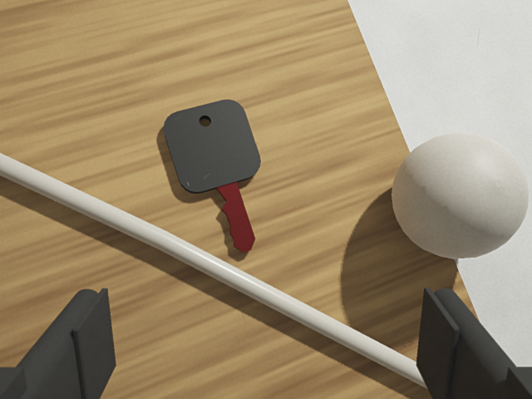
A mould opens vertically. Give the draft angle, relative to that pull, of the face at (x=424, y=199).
~28°

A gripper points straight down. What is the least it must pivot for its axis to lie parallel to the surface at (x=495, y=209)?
~67°

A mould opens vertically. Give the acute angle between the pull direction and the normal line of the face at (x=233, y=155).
~0°

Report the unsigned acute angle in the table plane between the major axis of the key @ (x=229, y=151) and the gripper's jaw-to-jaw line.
~71°

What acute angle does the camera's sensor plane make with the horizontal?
~14°

